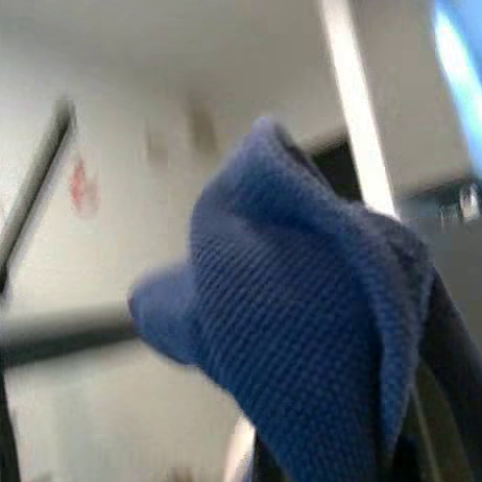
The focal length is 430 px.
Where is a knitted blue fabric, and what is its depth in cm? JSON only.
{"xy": [291, 303], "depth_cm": 5.9}
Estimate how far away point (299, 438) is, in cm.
6.1
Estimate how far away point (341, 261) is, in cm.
6.0
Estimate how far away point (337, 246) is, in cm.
6.1
